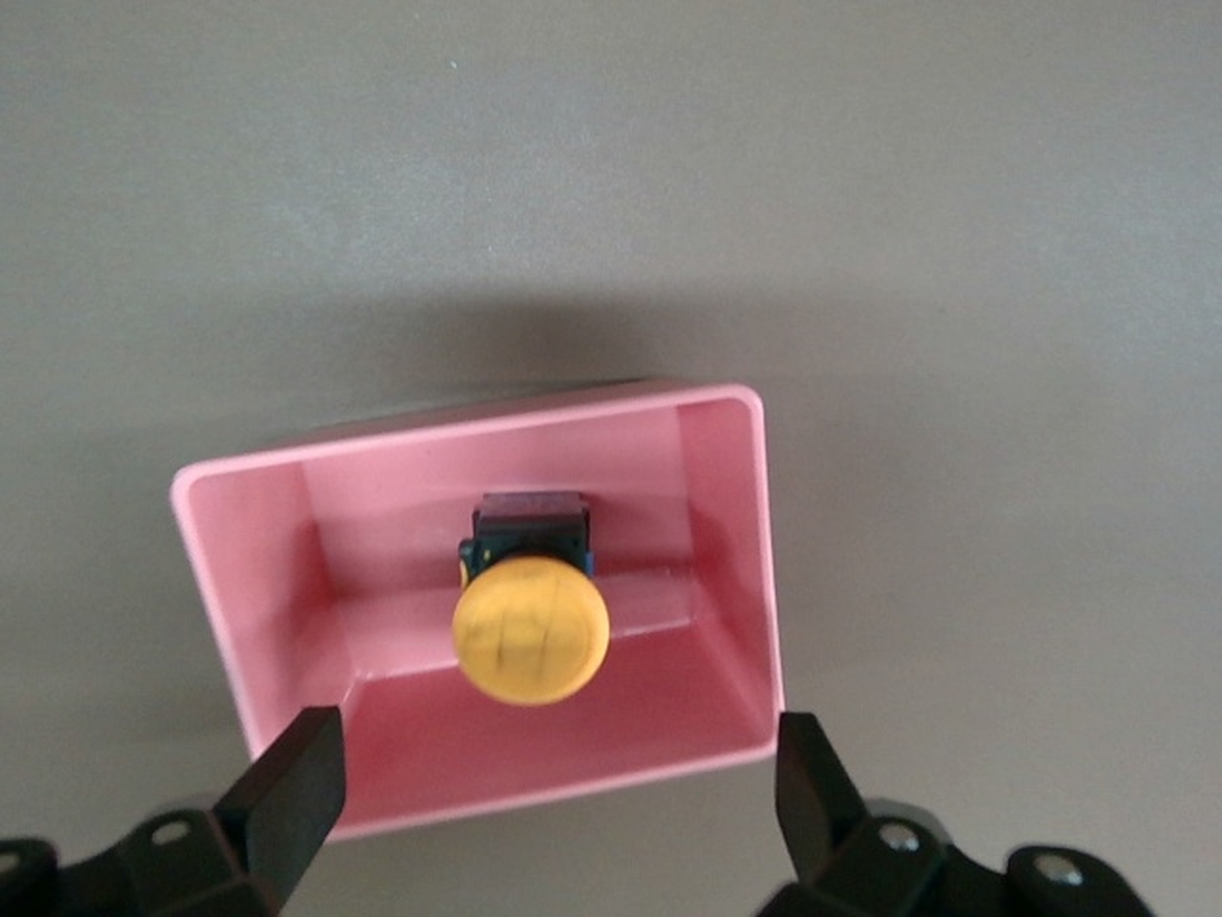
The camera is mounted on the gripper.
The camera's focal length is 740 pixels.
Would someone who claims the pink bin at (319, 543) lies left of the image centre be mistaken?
no
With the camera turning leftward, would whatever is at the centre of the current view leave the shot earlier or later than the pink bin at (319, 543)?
earlier
